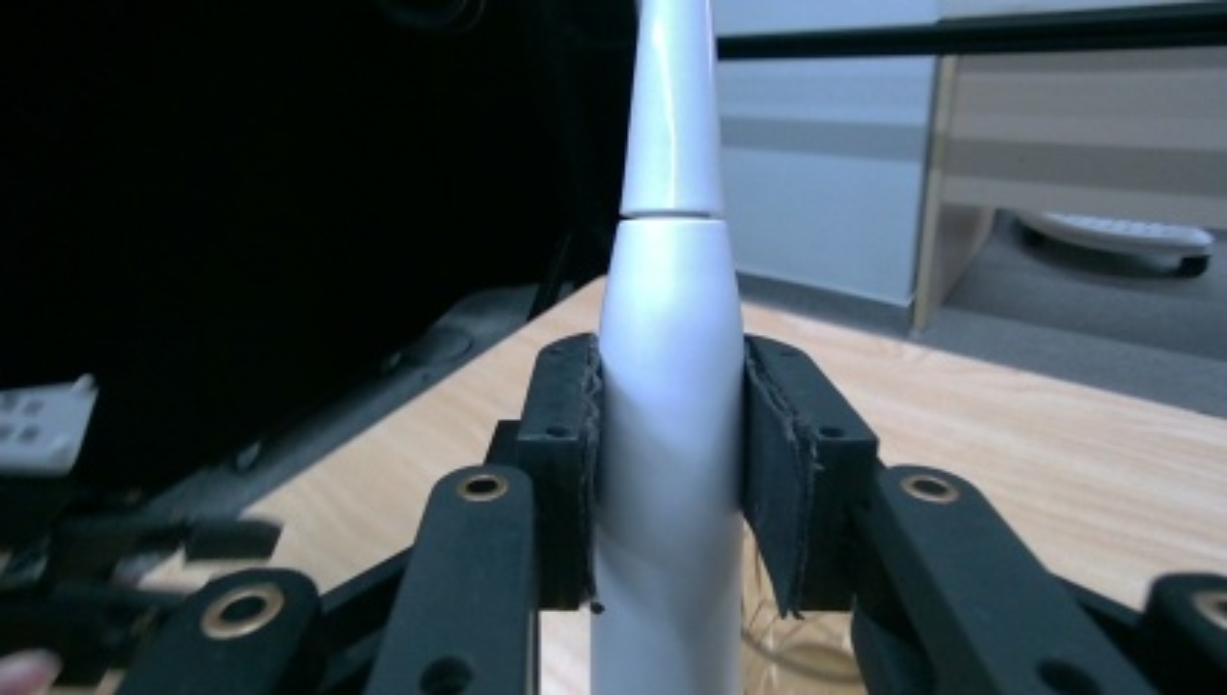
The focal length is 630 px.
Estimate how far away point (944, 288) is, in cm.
159.4
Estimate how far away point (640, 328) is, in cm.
9.1
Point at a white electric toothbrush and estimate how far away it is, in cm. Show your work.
Pixel: (667, 537)
Edge pixels: (600, 347), (742, 348)
Span in pixels = √((742 - 600)² + (348 - 347)²) = 142 px
Real span ≈ 2.1 cm
Depth = focal length × real span / span in pixels = 630 × 2.1 / 142 = 9.3 cm
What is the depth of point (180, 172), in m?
1.122
